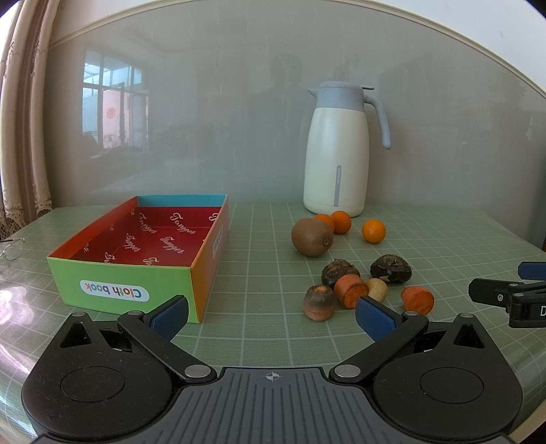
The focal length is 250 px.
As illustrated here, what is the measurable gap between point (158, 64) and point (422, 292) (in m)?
0.69

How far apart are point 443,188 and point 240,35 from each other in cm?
66.9

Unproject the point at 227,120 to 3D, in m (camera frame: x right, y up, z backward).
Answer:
(-0.103, 0.267, -0.538)

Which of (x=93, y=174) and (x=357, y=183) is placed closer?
(x=357, y=183)

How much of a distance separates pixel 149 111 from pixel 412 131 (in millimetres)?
660

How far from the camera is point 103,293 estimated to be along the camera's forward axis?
19.7cm

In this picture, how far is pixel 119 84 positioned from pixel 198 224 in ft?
1.52

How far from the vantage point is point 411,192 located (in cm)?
60.4

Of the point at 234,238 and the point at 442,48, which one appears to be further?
the point at 442,48

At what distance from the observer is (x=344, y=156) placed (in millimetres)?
447

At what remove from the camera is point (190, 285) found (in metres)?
0.19

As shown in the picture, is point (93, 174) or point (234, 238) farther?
point (93, 174)

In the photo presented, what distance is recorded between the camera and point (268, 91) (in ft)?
1.69

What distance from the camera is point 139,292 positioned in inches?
7.70

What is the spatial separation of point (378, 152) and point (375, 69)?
0.705 feet

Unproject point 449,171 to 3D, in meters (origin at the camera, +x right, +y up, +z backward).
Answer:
(0.502, 0.185, -0.582)

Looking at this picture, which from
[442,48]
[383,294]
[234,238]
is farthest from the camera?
[442,48]

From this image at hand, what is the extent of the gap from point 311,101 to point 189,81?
29.0cm

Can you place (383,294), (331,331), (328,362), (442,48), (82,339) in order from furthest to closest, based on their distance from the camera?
(442,48)
(383,294)
(331,331)
(328,362)
(82,339)

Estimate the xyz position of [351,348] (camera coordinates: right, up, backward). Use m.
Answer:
(0.065, -0.093, -0.191)

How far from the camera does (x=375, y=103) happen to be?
16.89 inches

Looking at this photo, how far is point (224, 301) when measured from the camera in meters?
0.25

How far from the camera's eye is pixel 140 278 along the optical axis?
18.9cm
